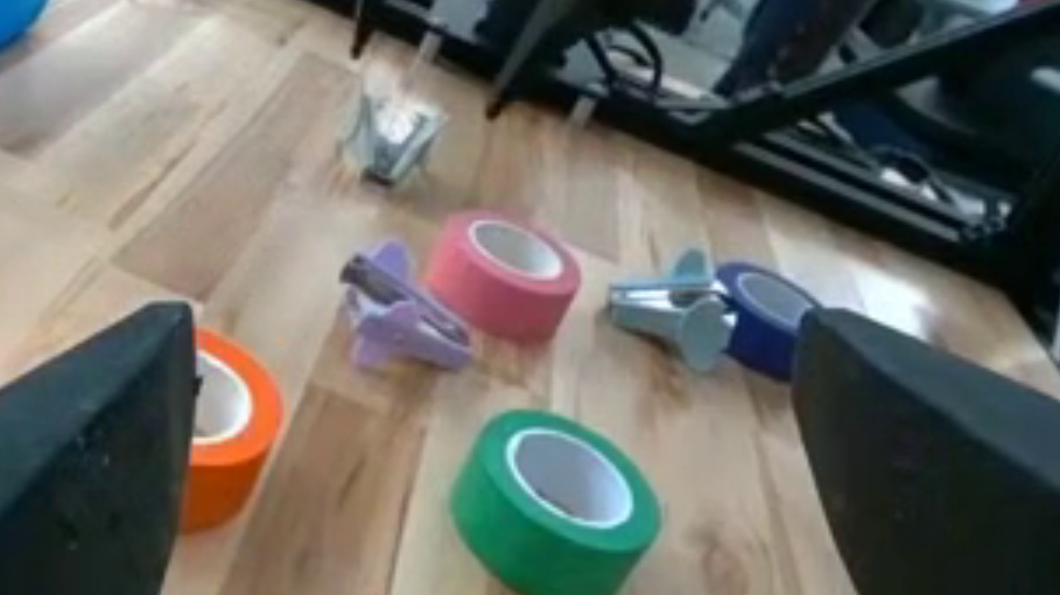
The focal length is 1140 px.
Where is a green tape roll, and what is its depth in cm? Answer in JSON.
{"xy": [554, 509], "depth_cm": 34.2}
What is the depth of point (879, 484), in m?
0.091
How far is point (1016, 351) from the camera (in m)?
0.681
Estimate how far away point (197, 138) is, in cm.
52.6
